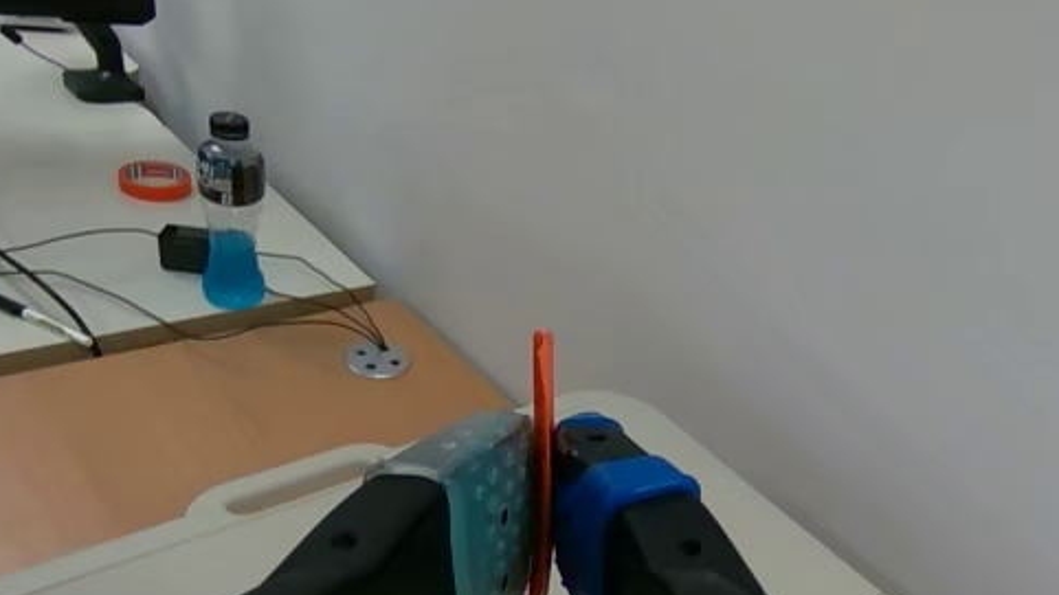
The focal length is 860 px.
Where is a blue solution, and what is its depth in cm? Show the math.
Location: (233, 284)
Endpoints: (233, 231), (233, 308)
Size in pixels = 308 - 231 = 77 px
Actual size: about 9.0 cm
Distance = focal length * actual size / size in pixels = 860 * 9.0 / 77 = 100.5 cm
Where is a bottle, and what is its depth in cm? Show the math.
Location: (229, 163)
Endpoints: (231, 113), (231, 308)
Size in pixels = 308 - 113 = 195 px
Actual size: about 22.5 cm
Distance = focal length * actual size / size in pixels = 860 * 22.5 / 195 = 99.2 cm
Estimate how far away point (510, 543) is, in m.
0.120
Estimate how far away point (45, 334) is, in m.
0.893
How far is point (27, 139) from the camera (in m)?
1.210
